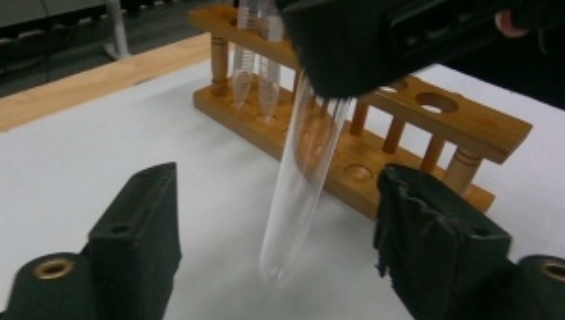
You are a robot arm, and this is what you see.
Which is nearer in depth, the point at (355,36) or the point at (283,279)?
point at (355,36)

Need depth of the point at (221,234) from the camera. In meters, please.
0.256

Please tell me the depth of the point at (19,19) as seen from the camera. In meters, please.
1.440

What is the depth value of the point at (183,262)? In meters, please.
0.236

